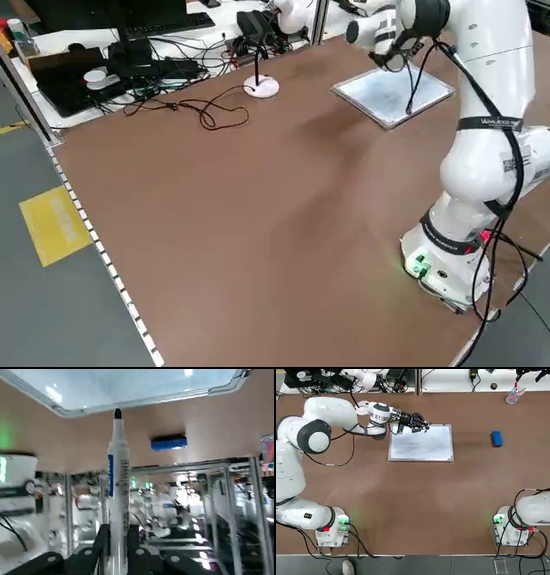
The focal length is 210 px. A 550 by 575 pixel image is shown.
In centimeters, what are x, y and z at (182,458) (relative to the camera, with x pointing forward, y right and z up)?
(106.7, 23.1, 6.9)

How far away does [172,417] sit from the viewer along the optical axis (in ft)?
1.473

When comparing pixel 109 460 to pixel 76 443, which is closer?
pixel 109 460

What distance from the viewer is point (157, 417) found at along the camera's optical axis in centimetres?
43.7

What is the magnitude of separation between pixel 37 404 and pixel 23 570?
0.306 metres

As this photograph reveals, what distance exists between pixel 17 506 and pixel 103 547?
0.684 metres

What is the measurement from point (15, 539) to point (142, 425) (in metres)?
0.540

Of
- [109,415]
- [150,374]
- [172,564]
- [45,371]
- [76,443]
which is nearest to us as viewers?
[172,564]

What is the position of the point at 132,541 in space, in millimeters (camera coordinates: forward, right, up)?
(124, -2, -41)

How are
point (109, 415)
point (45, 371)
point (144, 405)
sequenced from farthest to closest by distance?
point (109, 415)
point (144, 405)
point (45, 371)

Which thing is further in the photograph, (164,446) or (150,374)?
(164,446)

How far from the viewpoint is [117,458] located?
0.138 metres

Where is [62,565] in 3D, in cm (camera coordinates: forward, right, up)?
(10.6, -3.8, -4.7)

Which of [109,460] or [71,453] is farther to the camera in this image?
[71,453]

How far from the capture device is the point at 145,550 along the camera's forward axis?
0.110m

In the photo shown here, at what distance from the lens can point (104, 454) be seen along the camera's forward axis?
82.1cm

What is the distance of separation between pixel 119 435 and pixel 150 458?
853 mm

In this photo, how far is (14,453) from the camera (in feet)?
2.190

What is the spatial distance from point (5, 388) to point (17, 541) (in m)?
0.541

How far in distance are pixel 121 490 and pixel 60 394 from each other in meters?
0.222

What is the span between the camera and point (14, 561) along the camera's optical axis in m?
0.615

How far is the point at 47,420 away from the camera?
40.7 centimetres

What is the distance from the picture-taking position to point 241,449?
91.7 cm
